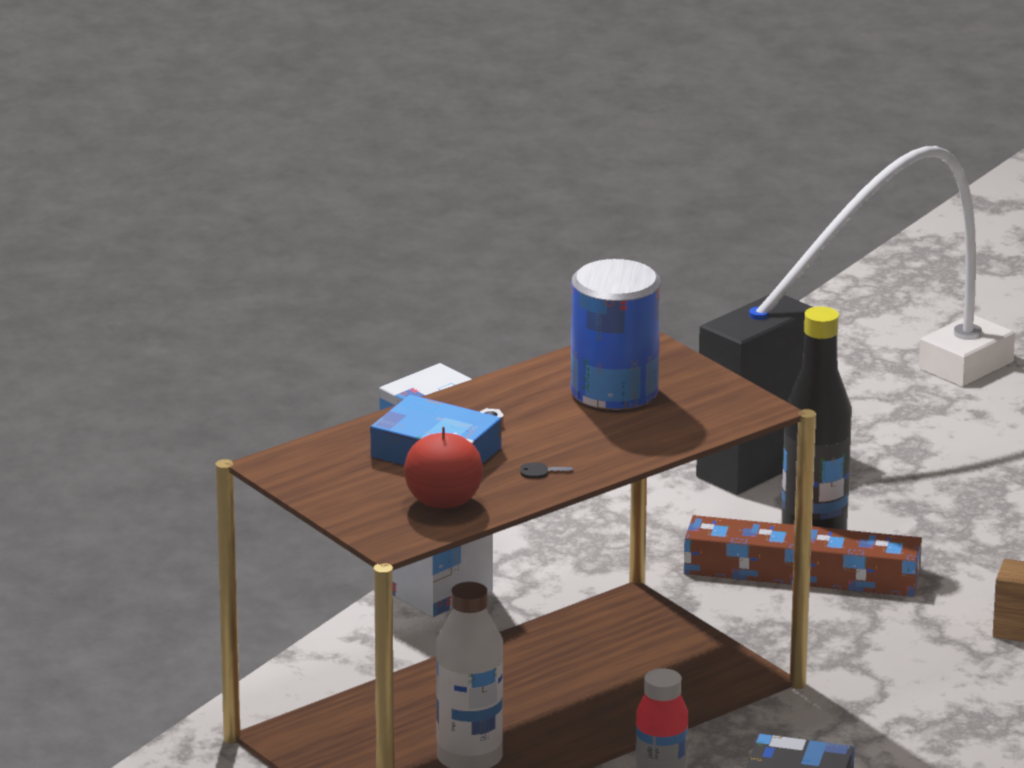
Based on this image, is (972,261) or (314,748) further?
(972,261)

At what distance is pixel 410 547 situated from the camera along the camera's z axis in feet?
12.385

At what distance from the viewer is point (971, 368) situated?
460.7 cm

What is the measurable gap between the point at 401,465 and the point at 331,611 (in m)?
1.938

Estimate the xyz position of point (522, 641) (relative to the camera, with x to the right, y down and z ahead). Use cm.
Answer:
(0.9, 22.5, 415.7)

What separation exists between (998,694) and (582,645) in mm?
363

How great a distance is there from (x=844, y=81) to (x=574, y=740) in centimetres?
339.6

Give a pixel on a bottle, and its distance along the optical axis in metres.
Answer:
[469, 682], 3.925 metres

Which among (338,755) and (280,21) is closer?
(338,755)

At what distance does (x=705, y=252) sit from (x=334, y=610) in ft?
3.732

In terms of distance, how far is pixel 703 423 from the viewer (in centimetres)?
396.7

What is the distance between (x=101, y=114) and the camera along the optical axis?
23.511ft

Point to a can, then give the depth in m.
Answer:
(615, 335), 3.949 m

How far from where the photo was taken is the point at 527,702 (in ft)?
13.333

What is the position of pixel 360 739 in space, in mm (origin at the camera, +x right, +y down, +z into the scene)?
(-127, 299, 4009)

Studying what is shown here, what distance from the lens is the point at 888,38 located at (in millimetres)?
7438

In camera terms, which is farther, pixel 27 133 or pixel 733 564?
pixel 27 133

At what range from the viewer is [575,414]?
13.061 ft

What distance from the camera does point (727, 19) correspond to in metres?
7.505
